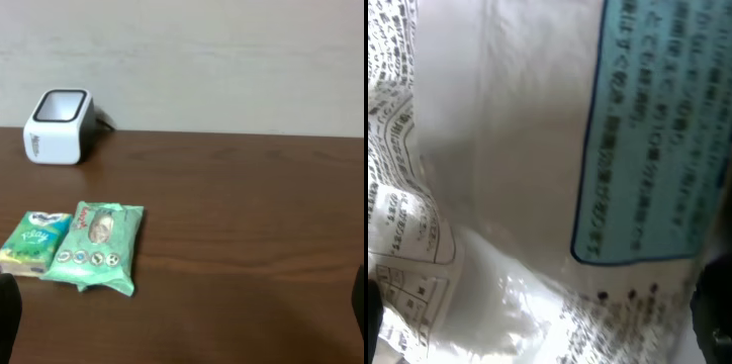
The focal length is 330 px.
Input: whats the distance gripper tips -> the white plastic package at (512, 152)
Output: 0.050 m.
